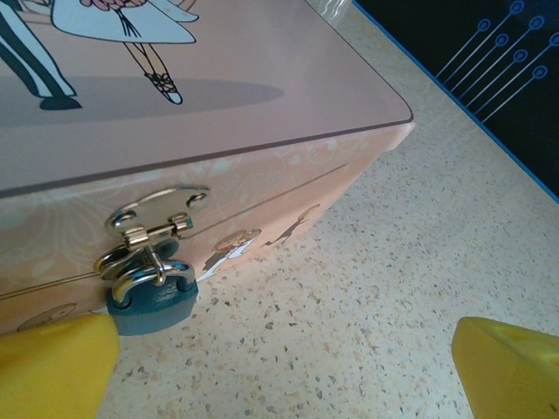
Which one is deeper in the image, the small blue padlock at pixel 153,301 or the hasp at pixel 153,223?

the small blue padlock

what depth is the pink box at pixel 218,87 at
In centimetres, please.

8.6 cm

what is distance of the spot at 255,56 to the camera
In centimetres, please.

10.4 cm

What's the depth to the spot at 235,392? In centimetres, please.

12.7 cm

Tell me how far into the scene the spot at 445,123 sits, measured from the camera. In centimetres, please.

43.3 cm

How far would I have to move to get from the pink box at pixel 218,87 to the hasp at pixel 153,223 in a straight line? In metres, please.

0.038 m

